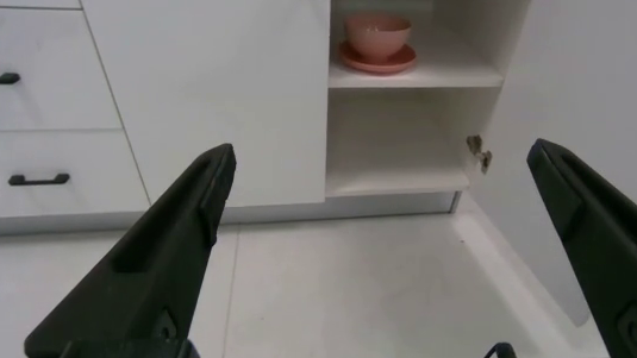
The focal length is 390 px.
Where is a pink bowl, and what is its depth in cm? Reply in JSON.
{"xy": [386, 38], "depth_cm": 80.3}
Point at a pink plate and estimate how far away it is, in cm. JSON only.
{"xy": [401, 60], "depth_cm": 83.8}
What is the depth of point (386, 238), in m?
0.999
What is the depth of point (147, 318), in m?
0.074
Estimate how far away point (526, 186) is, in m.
0.803
